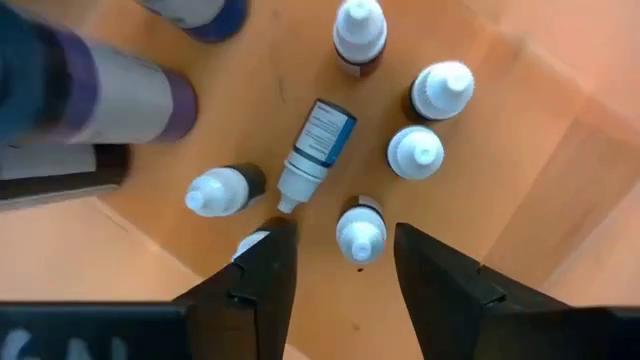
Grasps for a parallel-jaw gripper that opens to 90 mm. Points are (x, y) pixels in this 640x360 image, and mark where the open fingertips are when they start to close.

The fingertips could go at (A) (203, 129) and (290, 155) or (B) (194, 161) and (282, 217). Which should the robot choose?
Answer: B

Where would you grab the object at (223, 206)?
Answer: [[196, 175], [283, 195]]

